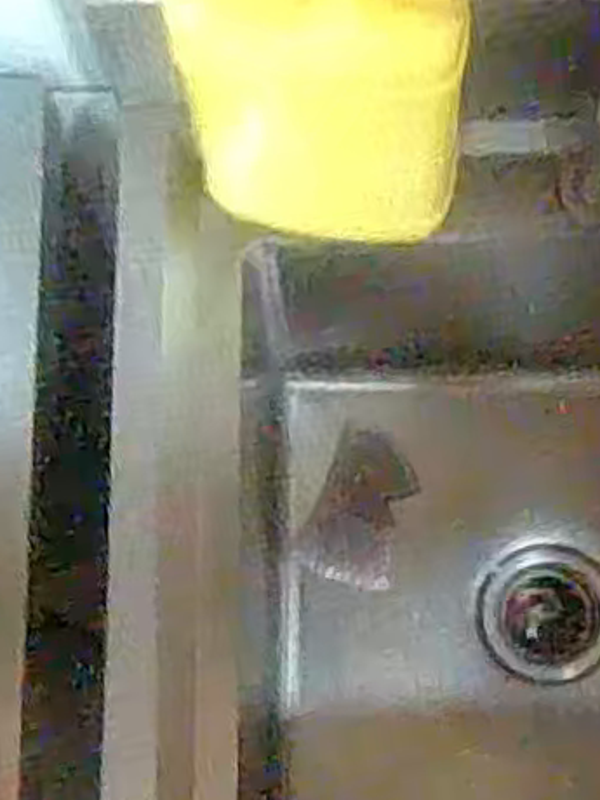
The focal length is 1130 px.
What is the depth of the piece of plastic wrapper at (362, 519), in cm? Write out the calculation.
Opposite edges: (380, 431), (335, 584)
Actual size ≈ 12.8 cm
Size in pixels = √((380 − 335)² + (584 − 431)²) = 159 px
Depth = focal length × actual size / size in pixels = 1130 × 12.8 / 159 = 91.0 cm
